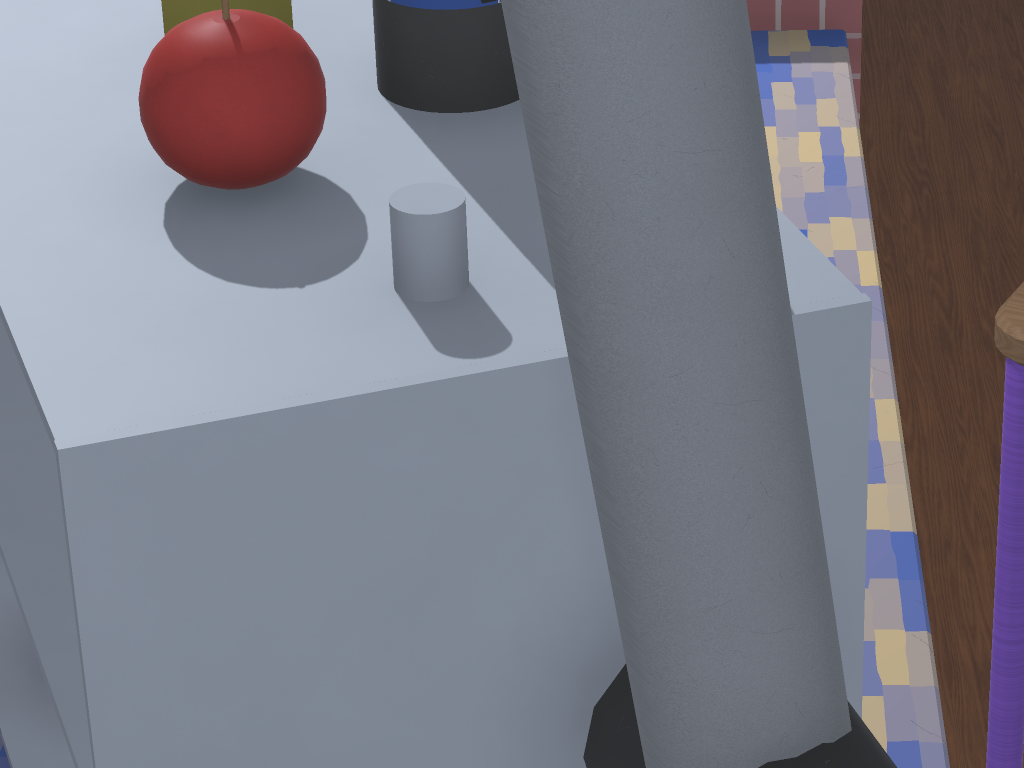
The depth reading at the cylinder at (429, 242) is 96.1 cm.
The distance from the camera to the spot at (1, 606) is 136.1 cm.
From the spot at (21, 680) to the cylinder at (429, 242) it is 42.8 cm.
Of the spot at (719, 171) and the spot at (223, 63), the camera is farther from the spot at (223, 63).
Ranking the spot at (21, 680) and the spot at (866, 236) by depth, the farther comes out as the spot at (866, 236).
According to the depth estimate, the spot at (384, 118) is 110.3 cm from the camera.
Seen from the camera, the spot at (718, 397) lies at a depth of 83.8 cm.
